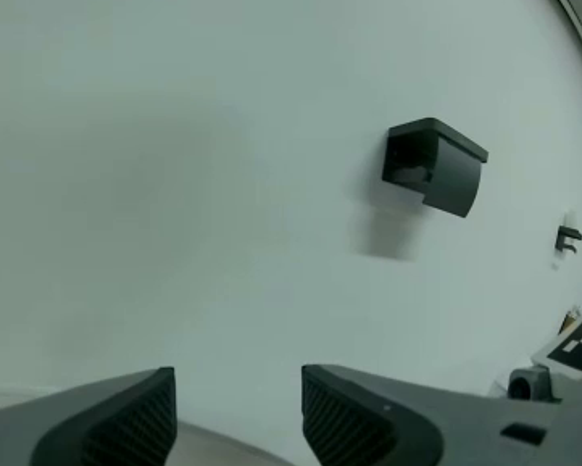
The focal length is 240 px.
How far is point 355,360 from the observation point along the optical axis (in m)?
0.515

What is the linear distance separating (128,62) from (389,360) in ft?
2.649

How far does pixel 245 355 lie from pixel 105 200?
0.368m

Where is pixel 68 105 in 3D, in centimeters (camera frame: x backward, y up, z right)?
(-25.8, 20.9, -32.9)

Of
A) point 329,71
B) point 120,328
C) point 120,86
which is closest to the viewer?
point 120,86

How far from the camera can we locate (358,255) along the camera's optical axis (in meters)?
0.467

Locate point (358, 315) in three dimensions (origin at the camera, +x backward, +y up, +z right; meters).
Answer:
(-0.493, -0.168, 0.144)

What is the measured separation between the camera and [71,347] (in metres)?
0.302

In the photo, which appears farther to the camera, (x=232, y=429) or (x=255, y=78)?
(x=232, y=429)

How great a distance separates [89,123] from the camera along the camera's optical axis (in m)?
0.276

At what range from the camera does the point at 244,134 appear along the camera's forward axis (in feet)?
1.184

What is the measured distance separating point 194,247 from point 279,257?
0.144 m

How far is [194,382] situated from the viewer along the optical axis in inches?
15.46

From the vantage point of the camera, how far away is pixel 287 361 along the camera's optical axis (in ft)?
1.491

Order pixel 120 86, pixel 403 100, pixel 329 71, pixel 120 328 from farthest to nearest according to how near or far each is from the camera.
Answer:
pixel 403 100
pixel 329 71
pixel 120 328
pixel 120 86

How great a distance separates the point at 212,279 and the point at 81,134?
1.031 ft

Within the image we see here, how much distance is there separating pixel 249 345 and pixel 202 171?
320mm

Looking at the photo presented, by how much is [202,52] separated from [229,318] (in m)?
0.444

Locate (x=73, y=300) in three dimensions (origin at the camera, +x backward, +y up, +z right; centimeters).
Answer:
(-29.8, -11.1, -36.2)

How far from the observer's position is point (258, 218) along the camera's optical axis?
15.33 inches

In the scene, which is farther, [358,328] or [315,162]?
[358,328]

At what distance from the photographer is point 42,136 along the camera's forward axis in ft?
0.815
